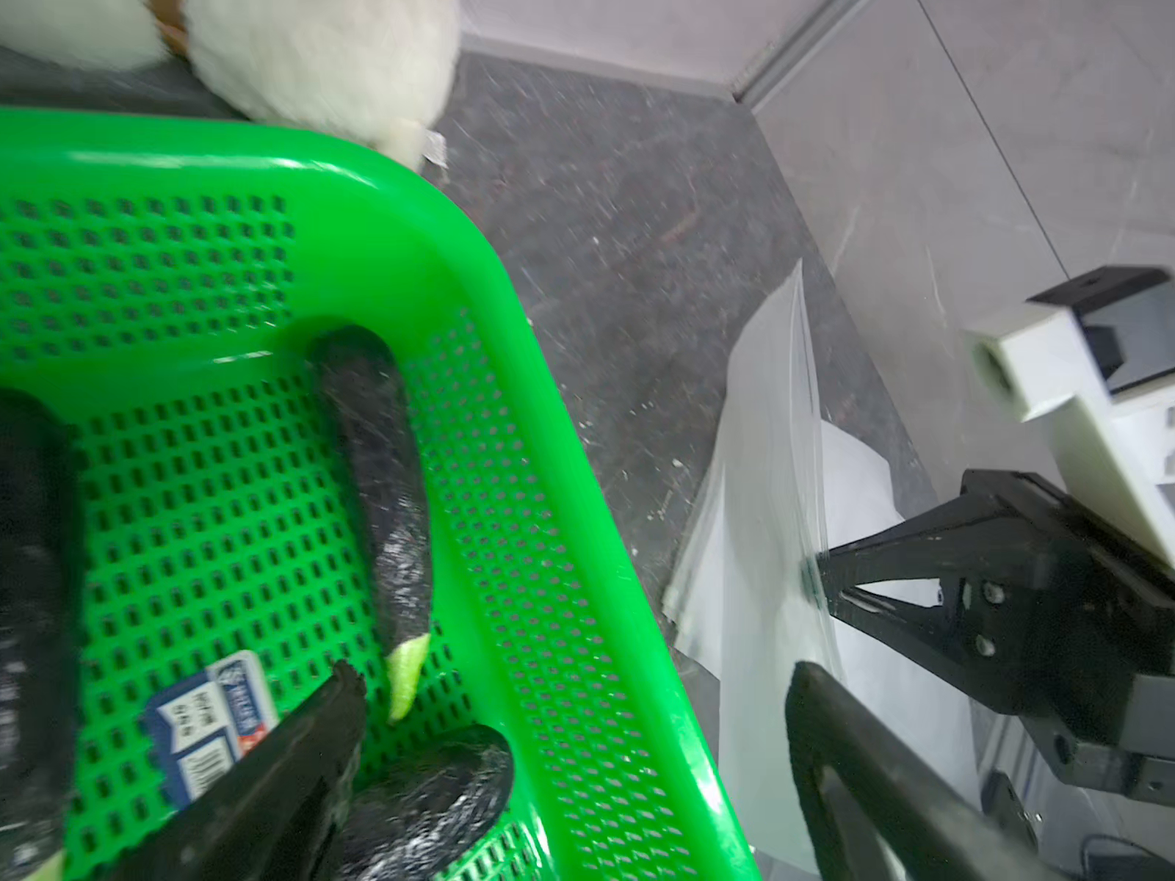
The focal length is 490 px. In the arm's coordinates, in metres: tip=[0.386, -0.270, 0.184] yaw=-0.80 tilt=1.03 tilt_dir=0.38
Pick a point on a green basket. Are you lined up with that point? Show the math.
Green basket: pixel (115, 264)
Spot straight below the gripper: (395, 686)
Offset right in the picture ~ -0.122 m
Offset up in the picture ~ 0.124 m
Picture right, in the arm's axes = (cos(yaw), sin(yaw)) = (cos(-0.80), sin(-0.80)) = (0.697, -0.717)
Picture up, in the arm's axes = (-sin(yaw), cos(yaw)) = (0.717, 0.697)
Move = offset right * picture right + offset up * picture up = -0.122 * (0.697, -0.717) + 0.124 * (0.717, 0.697) = (0.004, 0.174) m
Target = tip + move = (0.386, -0.270) + (0.004, 0.174) = (0.390, -0.096) m
Length of the move = sqrt(0.004**2 + 0.174**2) = 0.174 m
Lined up (within 0.02 m)? 0.174 >= 0.02, so no
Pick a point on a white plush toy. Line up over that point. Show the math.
White plush toy: pixel (345, 68)
Spot straight below the gripper: (395, 686)
Offset right in the picture ~ -0.074 m
Offset up in the picture ~ 0.246 m
Picture right, in the arm's axes = (cos(yaw), sin(yaw)) = (cos(-0.80), sin(-0.80)) = (0.697, -0.717)
Picture up, in the arm's axes = (-sin(yaw), cos(yaw)) = (0.717, 0.697)
Move = offset right * picture right + offset up * picture up = -0.074 * (0.697, -0.717) + 0.246 * (0.717, 0.697) = (0.125, 0.225) m
Target = tip + move = (0.386, -0.270) + (0.125, 0.225) = (0.511, -0.045) m
Length of the move = sqrt(0.125**2 + 0.225**2) = 0.257 m
Lined up before moving (within 0.02 m)? 0.257 >= 0.02, so no
